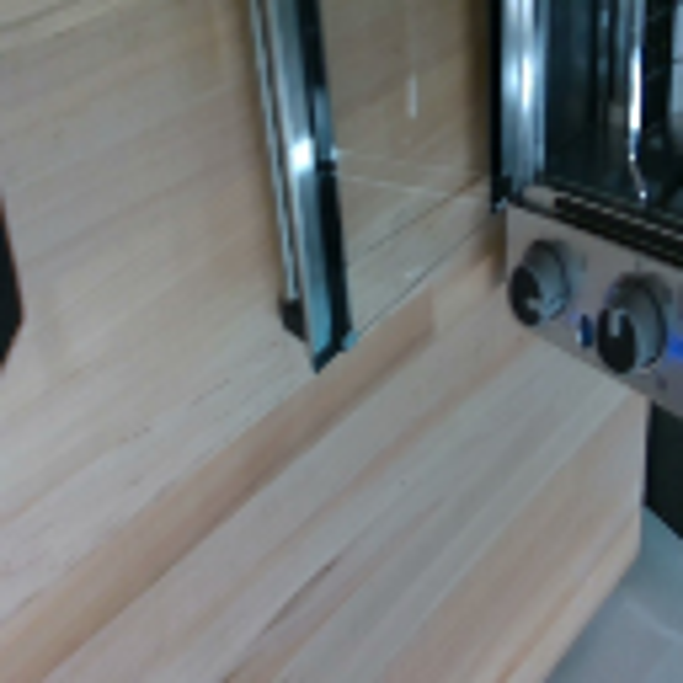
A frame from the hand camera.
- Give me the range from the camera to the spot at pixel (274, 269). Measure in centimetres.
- I'd say 38 centimetres.
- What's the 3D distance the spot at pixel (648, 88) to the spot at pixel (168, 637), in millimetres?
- About 381 millimetres apart.
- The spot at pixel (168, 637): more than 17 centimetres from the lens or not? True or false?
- true
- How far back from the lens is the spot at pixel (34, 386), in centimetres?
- Maybe 32 centimetres.
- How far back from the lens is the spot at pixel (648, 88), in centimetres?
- Somewhere near 41 centimetres.
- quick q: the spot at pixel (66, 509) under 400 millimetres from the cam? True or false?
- true
